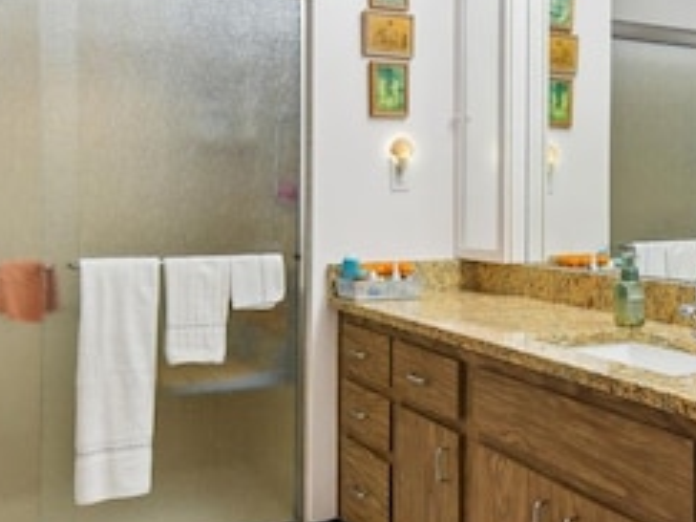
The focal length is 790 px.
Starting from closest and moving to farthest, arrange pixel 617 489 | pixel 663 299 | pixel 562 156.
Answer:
pixel 617 489 → pixel 663 299 → pixel 562 156

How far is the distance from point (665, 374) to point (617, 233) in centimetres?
95

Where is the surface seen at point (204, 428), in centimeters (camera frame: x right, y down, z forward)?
(-45, 54, 266)

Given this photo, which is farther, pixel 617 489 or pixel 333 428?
pixel 333 428

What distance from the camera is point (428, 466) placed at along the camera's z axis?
2175mm

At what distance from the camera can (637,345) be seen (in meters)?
1.95

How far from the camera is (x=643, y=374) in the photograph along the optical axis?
147 cm

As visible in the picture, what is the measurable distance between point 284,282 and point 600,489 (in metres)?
1.40

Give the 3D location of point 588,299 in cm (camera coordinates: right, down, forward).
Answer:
(75, 12, 240)

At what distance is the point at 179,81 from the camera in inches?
99.2

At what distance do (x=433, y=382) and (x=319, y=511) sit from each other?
89cm

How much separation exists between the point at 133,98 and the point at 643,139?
62.0 inches

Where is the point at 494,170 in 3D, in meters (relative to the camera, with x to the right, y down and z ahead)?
(0.52, -0.32, 2.70)

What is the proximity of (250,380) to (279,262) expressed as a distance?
0.40 m

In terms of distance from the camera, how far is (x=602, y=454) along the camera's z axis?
152cm

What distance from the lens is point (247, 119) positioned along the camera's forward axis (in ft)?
8.55

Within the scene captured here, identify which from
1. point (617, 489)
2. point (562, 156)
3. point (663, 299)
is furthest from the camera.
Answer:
point (562, 156)

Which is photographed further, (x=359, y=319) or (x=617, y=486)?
(x=359, y=319)

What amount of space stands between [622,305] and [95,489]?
5.36ft

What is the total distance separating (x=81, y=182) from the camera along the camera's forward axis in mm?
2446

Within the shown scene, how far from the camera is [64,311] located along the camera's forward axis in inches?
97.0

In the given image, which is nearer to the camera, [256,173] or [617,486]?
[617,486]

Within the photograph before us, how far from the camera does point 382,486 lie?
247cm
